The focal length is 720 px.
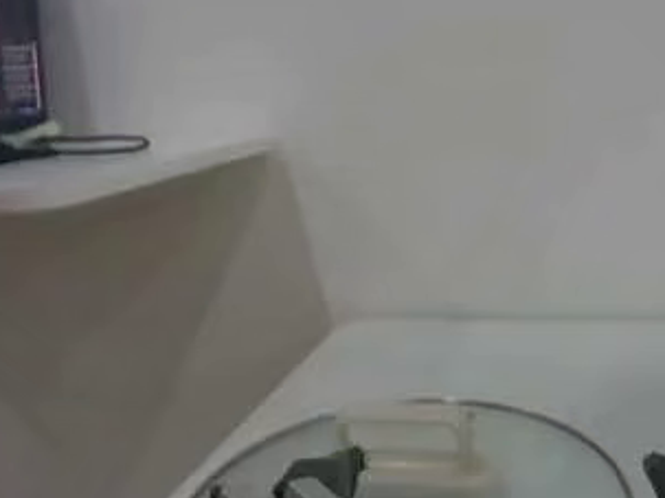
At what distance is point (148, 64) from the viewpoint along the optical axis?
884 millimetres

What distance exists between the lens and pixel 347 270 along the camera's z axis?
0.847m

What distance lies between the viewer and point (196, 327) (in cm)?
93.5

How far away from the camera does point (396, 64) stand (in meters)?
0.778

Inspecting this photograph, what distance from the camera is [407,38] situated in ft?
2.518

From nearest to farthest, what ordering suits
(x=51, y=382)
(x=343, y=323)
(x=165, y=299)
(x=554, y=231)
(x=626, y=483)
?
(x=626, y=483), (x=554, y=231), (x=343, y=323), (x=165, y=299), (x=51, y=382)

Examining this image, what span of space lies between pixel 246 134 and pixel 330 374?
0.998 ft

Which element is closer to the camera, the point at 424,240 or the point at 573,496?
the point at 573,496

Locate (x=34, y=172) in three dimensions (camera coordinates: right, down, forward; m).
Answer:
(-0.225, -0.058, 0.619)

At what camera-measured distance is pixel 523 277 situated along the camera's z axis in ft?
2.533

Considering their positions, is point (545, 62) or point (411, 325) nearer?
point (545, 62)

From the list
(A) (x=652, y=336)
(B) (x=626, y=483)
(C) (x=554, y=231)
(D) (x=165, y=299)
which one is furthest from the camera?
(D) (x=165, y=299)

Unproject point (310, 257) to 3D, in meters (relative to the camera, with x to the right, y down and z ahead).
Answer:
(-0.021, 0.011, 0.861)

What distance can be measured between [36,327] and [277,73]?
473 millimetres

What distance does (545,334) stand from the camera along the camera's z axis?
2.356 ft

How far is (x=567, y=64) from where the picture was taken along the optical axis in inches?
28.01

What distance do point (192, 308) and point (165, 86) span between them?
0.261m

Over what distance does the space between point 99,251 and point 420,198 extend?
0.412 m

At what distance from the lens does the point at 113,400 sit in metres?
1.001

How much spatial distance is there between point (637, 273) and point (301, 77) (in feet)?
1.383

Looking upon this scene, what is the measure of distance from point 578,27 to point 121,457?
0.785 m

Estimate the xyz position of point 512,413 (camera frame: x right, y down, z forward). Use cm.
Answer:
(14.6, 13.4, 56.7)

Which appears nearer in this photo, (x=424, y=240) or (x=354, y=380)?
(x=354, y=380)
